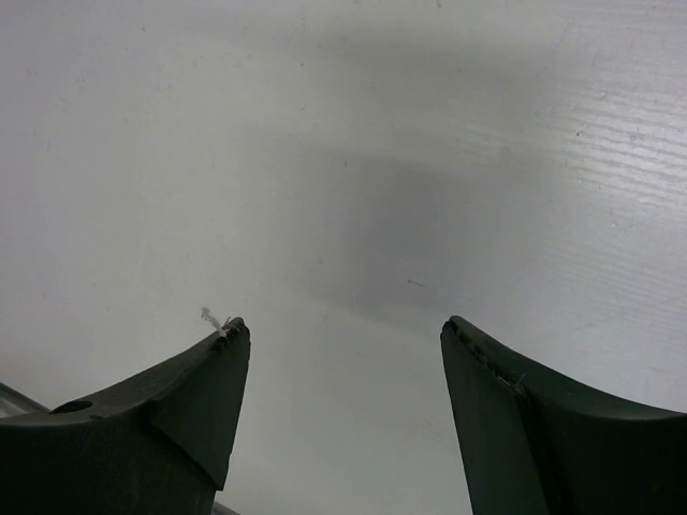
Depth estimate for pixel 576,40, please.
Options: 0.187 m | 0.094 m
0.187 m

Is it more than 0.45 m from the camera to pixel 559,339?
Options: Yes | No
No

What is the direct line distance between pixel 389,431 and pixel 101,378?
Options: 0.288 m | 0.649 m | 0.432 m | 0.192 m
0.288 m

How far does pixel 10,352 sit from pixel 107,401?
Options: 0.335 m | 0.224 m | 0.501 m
0.501 m

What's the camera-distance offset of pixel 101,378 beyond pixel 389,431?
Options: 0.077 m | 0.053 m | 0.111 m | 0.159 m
0.111 m

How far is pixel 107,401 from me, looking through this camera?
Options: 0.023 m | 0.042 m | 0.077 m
0.077 m

